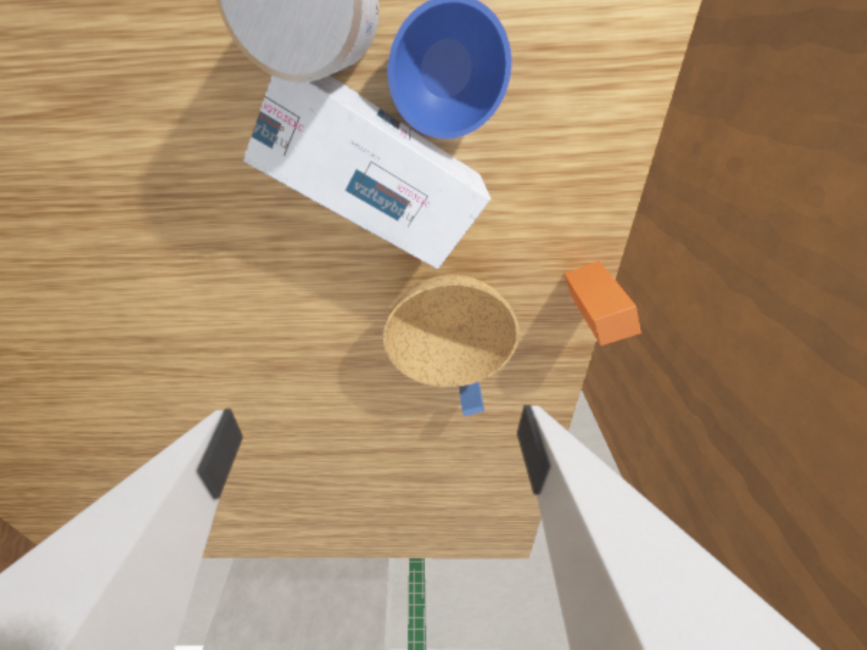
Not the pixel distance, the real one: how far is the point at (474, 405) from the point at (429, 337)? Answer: 95mm
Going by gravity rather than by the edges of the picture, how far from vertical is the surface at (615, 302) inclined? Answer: 0 deg
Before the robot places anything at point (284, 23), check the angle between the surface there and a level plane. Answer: 0 deg
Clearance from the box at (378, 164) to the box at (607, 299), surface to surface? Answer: 137mm
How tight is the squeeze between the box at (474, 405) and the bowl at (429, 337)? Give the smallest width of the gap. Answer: 45mm
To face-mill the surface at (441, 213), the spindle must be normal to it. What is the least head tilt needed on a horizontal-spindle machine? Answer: 90 deg
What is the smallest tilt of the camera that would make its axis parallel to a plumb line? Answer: 38 deg
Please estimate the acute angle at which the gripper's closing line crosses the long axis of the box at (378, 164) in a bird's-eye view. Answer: 32 deg
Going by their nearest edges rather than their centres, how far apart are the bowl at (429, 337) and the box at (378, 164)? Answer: 17mm
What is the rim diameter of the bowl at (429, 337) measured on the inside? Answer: 128mm
